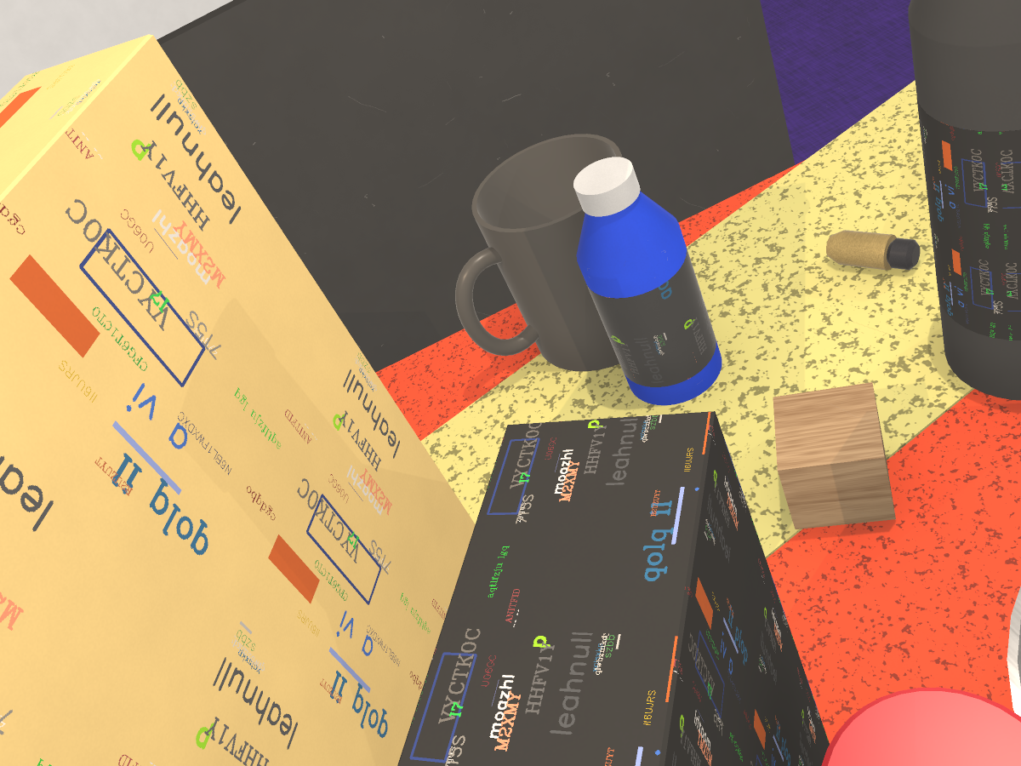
Q1. The bottle at <644, 287> and the block at <832, 457>: distance? Tell me briefly.
A1. Somewhere around 0.125 m.

Q2. What's the camera-distance offset of the plug at <872, 250> beyond the block at <832, 457>? Tell me briefly.
A2. Something like 0.121 m.

Q3. What's the z-distance of the spot at pixel <659, 224> from the camera? Tell me briefly.
A3. About 0.475 m.

Q4. Report the depth value at the bottle at <644, 287>. Tell me briefly.
A4. It's roughly 0.480 m from the lens.

